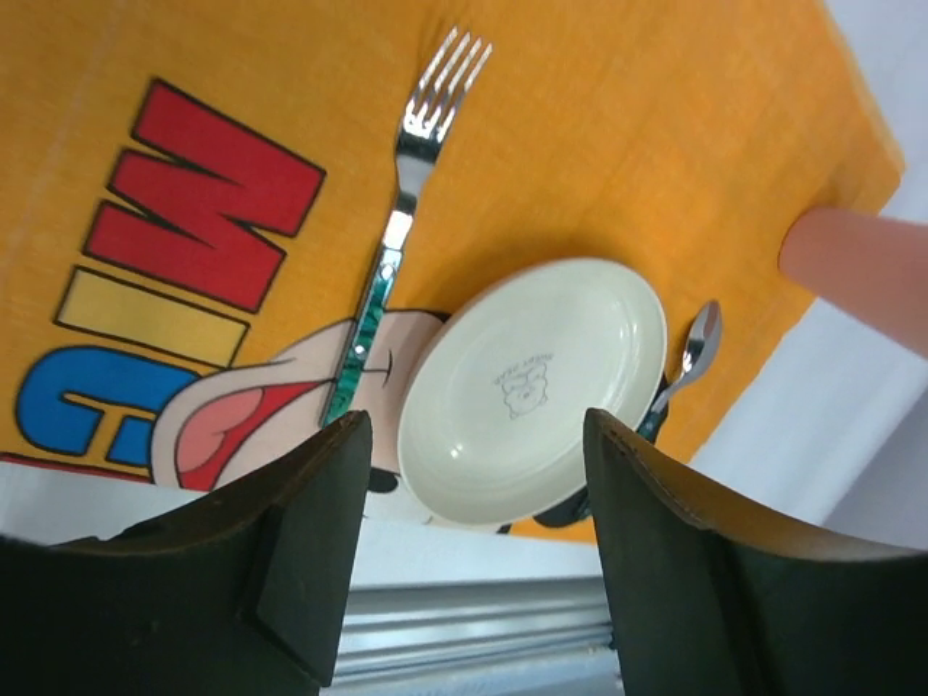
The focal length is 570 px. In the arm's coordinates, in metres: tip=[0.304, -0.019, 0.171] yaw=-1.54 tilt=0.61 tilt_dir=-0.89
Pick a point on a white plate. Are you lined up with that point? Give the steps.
White plate: at (566, 340)
Where the gripper would land if it went straight down: (319, 251)
Offset right in the image ≈ 0.148 m
Offset up in the image ≈ -0.088 m
Image right, in the arm's axes = (cos(yaw), sin(yaw)) = (cos(-1.54), sin(-1.54)) = (0.031, -1.000)
Image up, in the arm's axes = (-sin(yaw), cos(yaw)) = (1.000, 0.031)
Move = offset right × image right + offset up × image up = 0.148 × (0.031, -1.000) + (-0.088) × (1.000, 0.031) = (-0.083, -0.151) m
Goal = tip + move = (0.304, -0.019) + (-0.083, -0.151) = (0.221, -0.170) m
Length of the move = √((-0.083)² + (-0.151)²) = 0.172 m
Lined up (within 0.02 m)? 0.172 ≥ 0.02, so no
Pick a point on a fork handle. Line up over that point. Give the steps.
Fork handle: at (387, 260)
Where the gripper would land if it went straight down: (319, 251)
Offset right in the image ≈ 0.032 m
Offset up in the image ≈ -0.010 m
Image right, in the arm's axes = (cos(yaw), sin(yaw)) = (cos(-1.54), sin(-1.54)) = (0.031, -1.000)
Image up, in the arm's axes = (-sin(yaw), cos(yaw)) = (1.000, 0.031)
Move = offset right × image right + offset up × image up = 0.032 × (0.031, -1.000) + (-0.010) × (1.000, 0.031) = (-0.009, -0.032) m
Goal = tip + move = (0.304, -0.019) + (-0.009, -0.032) = (0.295, -0.051) m
Length of the move = √((-0.009)² + (-0.032)²) = 0.033 m
Lined up already (within 0.02 m)? 0.033 ≥ 0.02, so no
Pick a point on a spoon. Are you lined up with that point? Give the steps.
Spoon: at (703, 340)
Where the gripper would land if it went straight down: (319, 251)
Offset right in the image ≈ 0.282 m
Offset up in the image ≈ -0.123 m
Image right, in the arm's axes = (cos(yaw), sin(yaw)) = (cos(-1.54), sin(-1.54)) = (0.031, -1.000)
Image up, in the arm's axes = (-sin(yaw), cos(yaw)) = (1.000, 0.031)
Move = offset right × image right + offset up × image up = 0.282 × (0.031, -1.000) + (-0.123) × (1.000, 0.031) = (-0.114, -0.286) m
Goal = tip + move = (0.304, -0.019) + (-0.114, -0.286) = (0.190, -0.305) m
Length of the move = √((-0.114)² + (-0.286)²) = 0.308 m
Lined up (within 0.02 m)? 0.308 ≥ 0.02, so no
